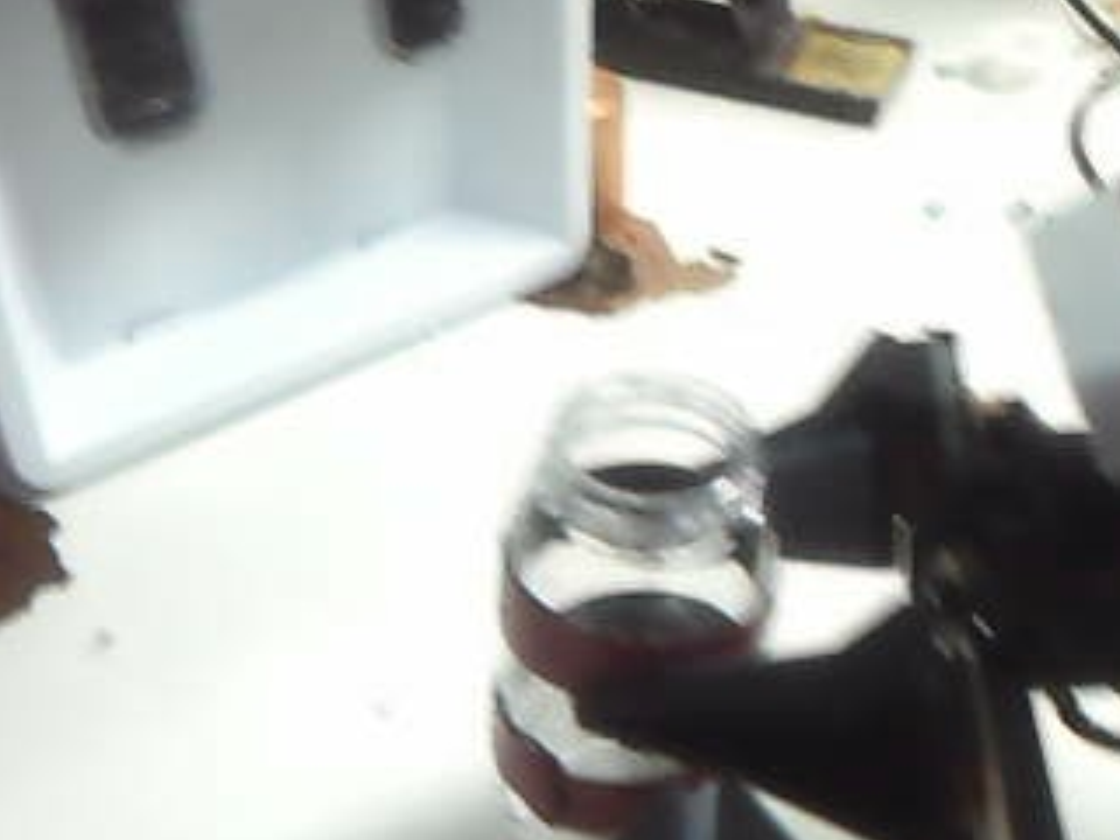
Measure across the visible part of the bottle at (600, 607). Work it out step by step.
Real size ≈ 5.7 cm
Edges: (503, 602), (765, 616)
Size in the image = √((765 − 503)² + (616 − 602)²) = 262 px
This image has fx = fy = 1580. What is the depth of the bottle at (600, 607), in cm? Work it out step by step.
Distance from the camera = focal length × real size / size in the image = 1580 × 5.7 / 262 = 34.4 cm
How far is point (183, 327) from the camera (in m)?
0.63
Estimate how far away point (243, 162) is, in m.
0.61
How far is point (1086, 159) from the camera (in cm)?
78.1
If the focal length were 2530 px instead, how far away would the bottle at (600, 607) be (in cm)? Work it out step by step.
Distance from the camera = focal length × real size / size in the image = 2530 × 5.7 / 262 = 55.0 cm
